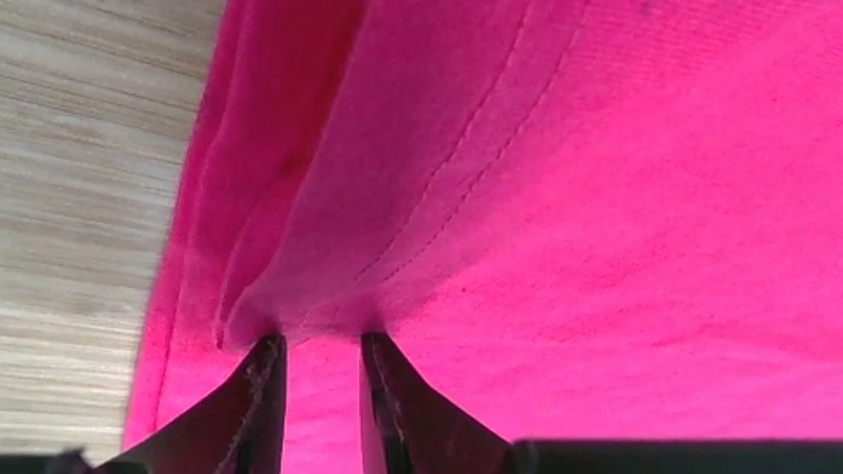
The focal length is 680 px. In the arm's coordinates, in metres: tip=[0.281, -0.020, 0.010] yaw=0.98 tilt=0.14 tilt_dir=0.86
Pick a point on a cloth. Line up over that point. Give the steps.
Cloth: at (545, 117)
Going straight down, the gripper lands at: (325, 336)
Offset right in the picture: about 0.031 m
Offset up in the picture: about 0.064 m
Picture right, in the arm's axes = (cos(yaw), sin(yaw)) = (cos(0.98), sin(0.98)) = (0.557, 0.830)
Picture up, in the arm's axes = (-sin(yaw), cos(yaw)) = (-0.830, 0.557)
Move = offset right * picture right + offset up * picture up = 0.031 * (0.557, 0.830) + 0.064 * (-0.830, 0.557) = (-0.036, 0.061) m
New position = tip + move = (0.281, -0.020) + (-0.036, 0.061) = (0.245, 0.041) m
Length of the move = sqrt((-0.036)^2 + 0.061^2) = 0.071 m
Lined up to begin with (within 0.02 m)? 0.071 >= 0.02, so no
